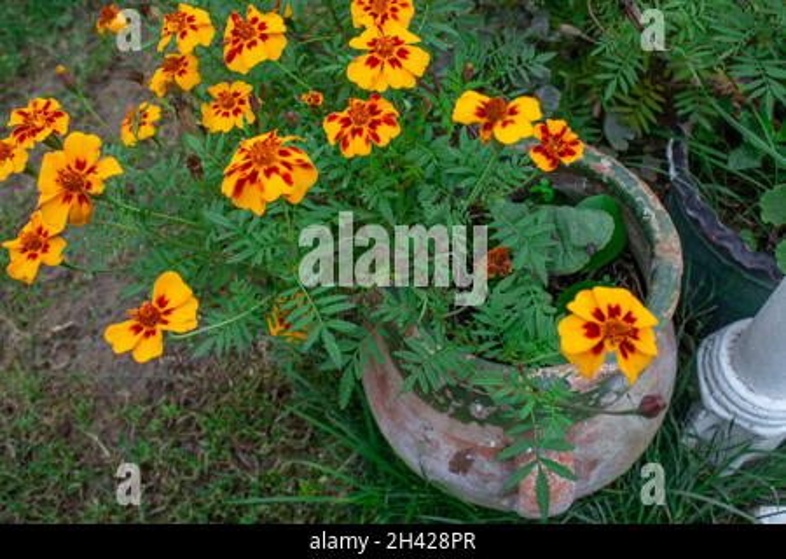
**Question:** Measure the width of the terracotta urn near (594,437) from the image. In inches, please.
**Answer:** 8 inches

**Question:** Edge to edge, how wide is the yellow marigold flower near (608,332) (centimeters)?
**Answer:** 5 centimeters

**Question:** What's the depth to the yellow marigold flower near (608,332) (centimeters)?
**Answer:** 61 centimeters

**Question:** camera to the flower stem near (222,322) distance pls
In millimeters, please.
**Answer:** 697 millimeters

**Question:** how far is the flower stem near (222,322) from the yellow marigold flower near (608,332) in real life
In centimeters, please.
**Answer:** 21 centimeters

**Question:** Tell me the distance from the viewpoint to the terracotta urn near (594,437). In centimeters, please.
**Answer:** 79 centimeters

